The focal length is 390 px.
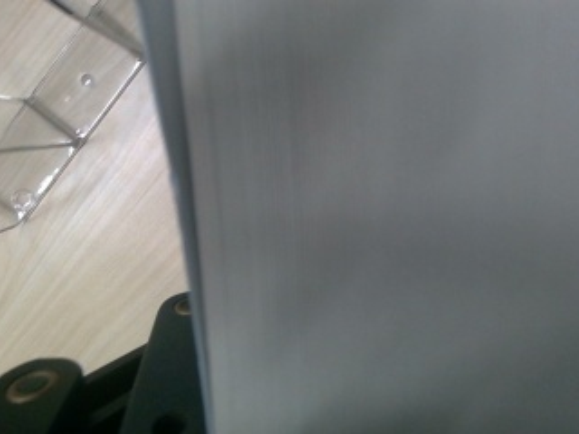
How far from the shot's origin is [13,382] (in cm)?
6.3

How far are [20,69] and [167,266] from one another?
6.81 inches

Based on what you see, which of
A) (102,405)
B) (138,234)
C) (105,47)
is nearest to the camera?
(102,405)

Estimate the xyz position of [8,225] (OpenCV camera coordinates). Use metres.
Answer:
(-0.212, 0.006, 0.291)

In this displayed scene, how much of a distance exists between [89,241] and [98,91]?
112 millimetres

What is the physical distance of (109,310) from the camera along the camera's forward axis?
31.0 cm

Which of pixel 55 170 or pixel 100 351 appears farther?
pixel 100 351

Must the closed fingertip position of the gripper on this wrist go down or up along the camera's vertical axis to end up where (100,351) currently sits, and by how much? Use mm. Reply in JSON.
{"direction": "down", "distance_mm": 104}

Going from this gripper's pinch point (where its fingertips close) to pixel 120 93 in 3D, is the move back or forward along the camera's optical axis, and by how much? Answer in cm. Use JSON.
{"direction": "forward", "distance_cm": 16.4}

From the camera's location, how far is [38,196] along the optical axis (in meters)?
0.288

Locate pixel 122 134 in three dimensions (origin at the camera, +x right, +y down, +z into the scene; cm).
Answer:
(-12.2, -6.0, 28.3)

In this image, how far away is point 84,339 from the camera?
31.4 centimetres

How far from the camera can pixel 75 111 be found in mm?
277

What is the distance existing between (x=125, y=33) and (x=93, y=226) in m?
0.142

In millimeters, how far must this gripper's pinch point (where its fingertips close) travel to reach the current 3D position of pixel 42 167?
260

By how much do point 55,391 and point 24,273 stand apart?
29.2cm

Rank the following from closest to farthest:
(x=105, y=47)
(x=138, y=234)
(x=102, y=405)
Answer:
(x=102, y=405)
(x=105, y=47)
(x=138, y=234)

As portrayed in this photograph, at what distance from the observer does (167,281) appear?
309mm

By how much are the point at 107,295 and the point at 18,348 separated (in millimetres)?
86

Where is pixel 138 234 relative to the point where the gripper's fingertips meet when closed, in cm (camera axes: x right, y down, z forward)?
(-12.6, 0.7, 18.7)

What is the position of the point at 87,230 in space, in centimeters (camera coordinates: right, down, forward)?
(-15.4, 1.0, 29.6)

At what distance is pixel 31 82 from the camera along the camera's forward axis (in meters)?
0.271

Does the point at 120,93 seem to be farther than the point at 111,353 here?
No

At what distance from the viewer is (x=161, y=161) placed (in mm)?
290

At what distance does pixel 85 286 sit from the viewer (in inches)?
12.01

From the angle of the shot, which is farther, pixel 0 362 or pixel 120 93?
pixel 0 362
